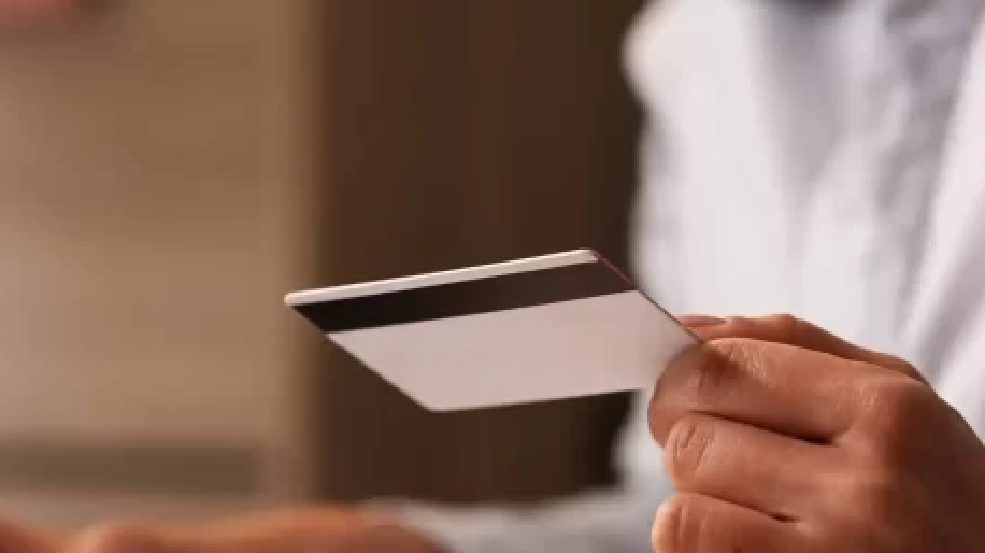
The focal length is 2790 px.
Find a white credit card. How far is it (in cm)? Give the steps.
Pixel: (502, 332)
Opposite edges: (287, 302), (691, 336)
Size in the image = sqrt((691 - 287)^2 + (336 - 302)^2) = 405 px
True size ≈ 9.3 cm
Depth = focal length * true size / size in the image = 2790 * 9.3 / 405 = 64.1 cm
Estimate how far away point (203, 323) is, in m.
1.41
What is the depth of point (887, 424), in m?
0.62
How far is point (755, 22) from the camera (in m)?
0.96
